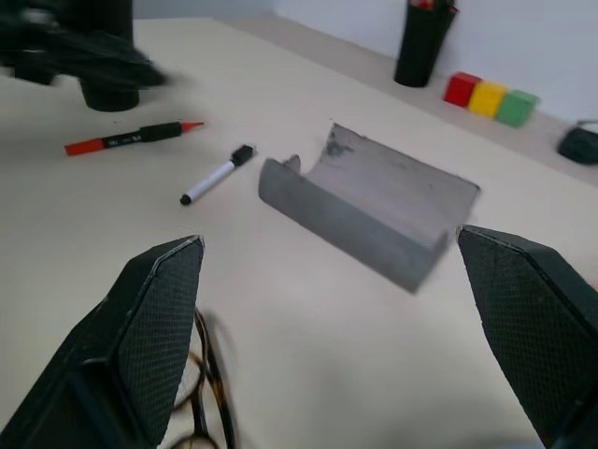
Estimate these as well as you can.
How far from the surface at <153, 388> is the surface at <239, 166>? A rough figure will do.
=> 12 in
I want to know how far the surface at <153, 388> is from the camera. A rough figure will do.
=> 3 in
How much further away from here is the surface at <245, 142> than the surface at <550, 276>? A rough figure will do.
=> 13 in
